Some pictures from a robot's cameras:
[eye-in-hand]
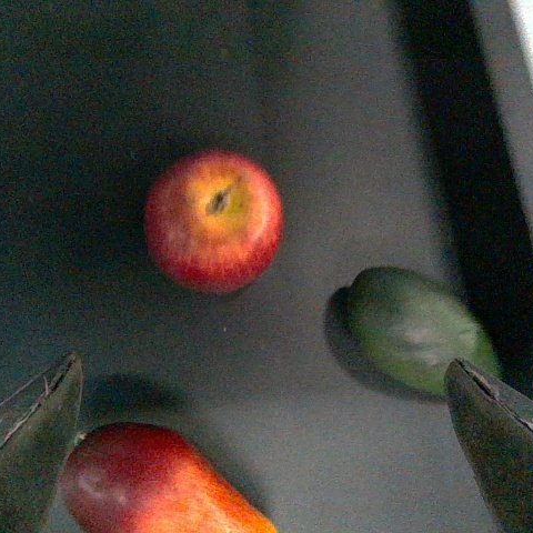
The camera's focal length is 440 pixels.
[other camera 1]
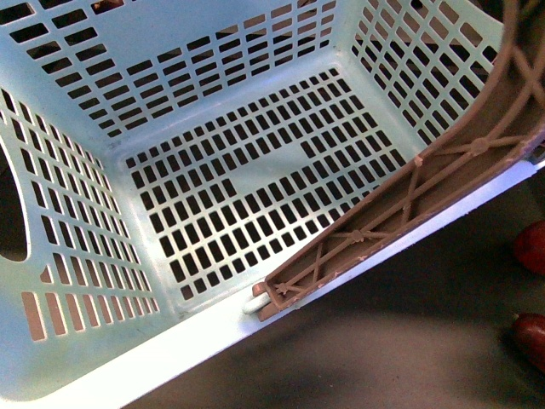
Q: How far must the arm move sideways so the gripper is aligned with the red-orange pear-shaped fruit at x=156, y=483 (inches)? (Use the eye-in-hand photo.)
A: left 1.6 inches
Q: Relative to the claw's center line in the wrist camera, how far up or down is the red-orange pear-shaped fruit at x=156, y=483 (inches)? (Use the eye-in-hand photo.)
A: down 4.7 inches
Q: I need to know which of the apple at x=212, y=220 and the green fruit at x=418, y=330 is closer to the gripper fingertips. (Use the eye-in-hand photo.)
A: the apple
